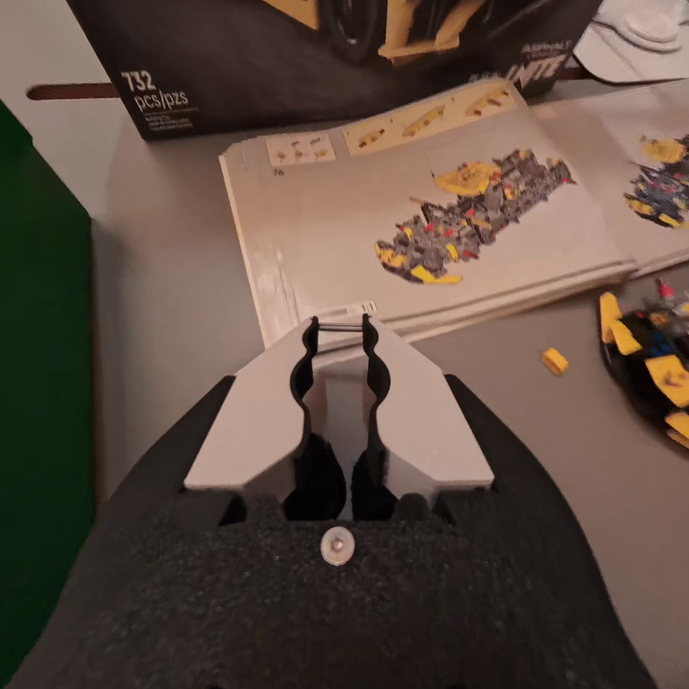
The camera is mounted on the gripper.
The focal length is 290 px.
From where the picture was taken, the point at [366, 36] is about 21cm away.
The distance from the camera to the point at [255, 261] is 20cm.
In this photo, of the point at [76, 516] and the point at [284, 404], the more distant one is the point at [76, 516].
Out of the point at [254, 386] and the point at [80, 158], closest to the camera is the point at [254, 386].
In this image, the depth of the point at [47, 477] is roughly 12cm.
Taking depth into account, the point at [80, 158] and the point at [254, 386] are 27cm apart.
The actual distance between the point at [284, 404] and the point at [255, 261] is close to 15cm.
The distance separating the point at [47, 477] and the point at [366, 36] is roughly 32cm.
